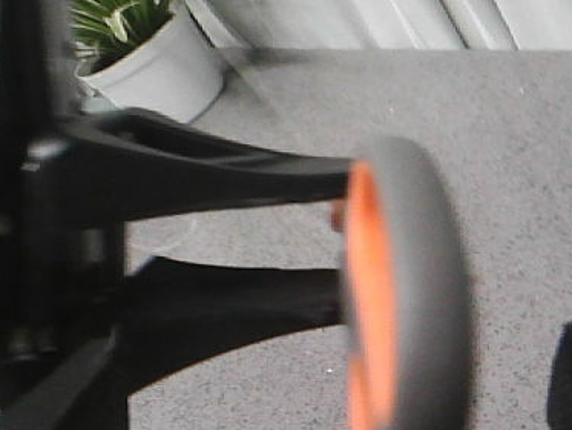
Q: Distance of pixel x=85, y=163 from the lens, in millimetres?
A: 185 mm.
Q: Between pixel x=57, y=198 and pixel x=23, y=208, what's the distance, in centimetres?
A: 0.8 cm.
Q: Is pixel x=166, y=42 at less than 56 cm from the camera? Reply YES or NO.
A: NO.
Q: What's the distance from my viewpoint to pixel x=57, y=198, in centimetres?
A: 18.6 cm.
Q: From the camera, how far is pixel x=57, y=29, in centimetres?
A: 19.3 cm.
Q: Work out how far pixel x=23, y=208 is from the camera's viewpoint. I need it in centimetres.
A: 18.7 cm.
